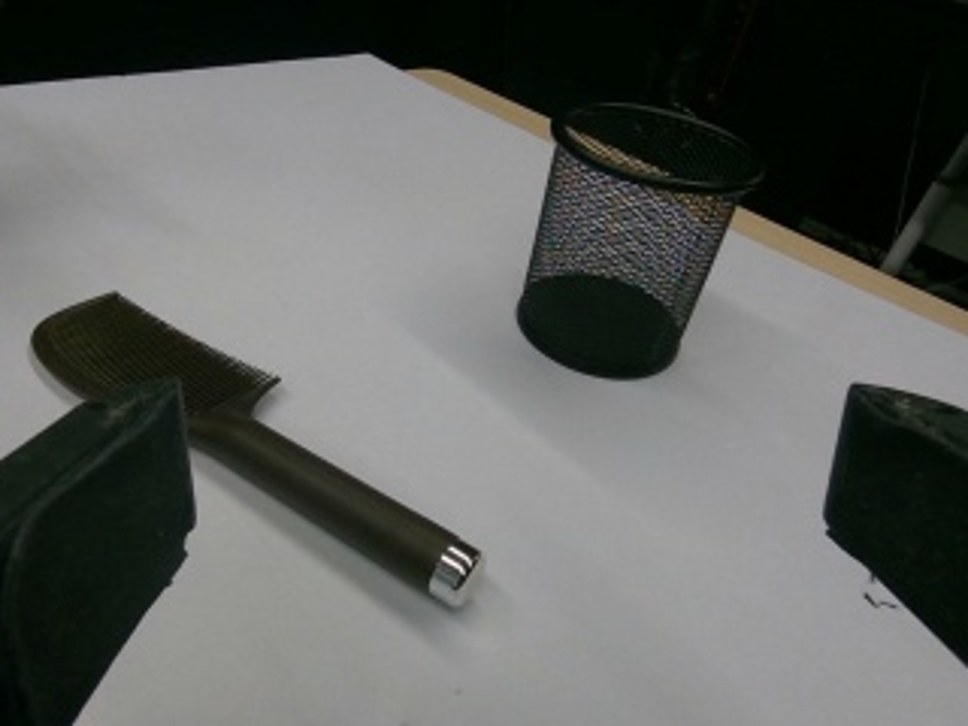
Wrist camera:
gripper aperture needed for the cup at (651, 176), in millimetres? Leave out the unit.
74
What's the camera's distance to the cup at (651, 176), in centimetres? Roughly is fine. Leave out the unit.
24
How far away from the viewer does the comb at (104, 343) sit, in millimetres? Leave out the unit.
275
